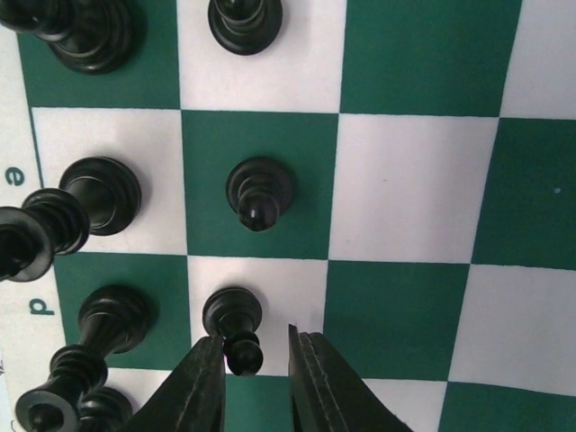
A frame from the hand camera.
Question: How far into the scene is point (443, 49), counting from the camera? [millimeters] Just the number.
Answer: 88

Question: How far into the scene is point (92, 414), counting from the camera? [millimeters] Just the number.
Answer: 105

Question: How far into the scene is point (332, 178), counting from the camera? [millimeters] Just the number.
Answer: 96

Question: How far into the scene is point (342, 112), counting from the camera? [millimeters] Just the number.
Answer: 91

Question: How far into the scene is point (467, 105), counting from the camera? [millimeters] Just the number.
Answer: 92

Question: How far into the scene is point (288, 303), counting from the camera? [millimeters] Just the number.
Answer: 105

